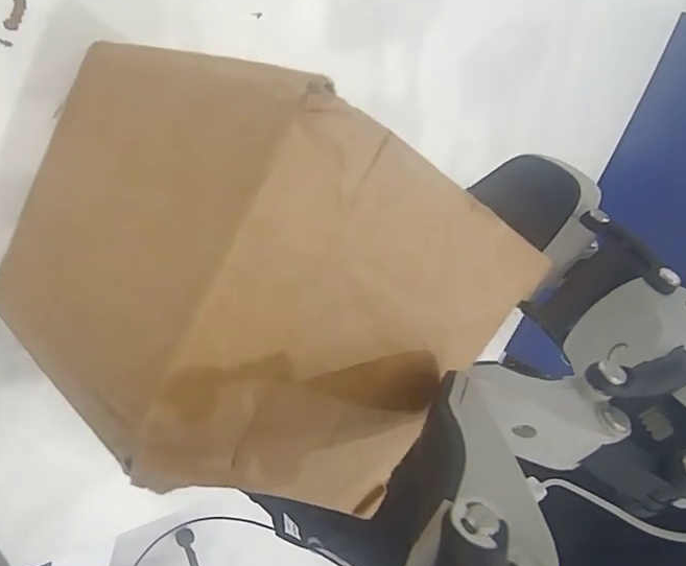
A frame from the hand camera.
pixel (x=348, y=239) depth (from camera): 3.8 in
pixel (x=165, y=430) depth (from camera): 3.3 in
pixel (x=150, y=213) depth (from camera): 3.6 in
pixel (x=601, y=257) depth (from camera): 8.5 in
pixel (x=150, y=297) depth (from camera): 3.5 in
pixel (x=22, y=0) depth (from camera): 4.3 in
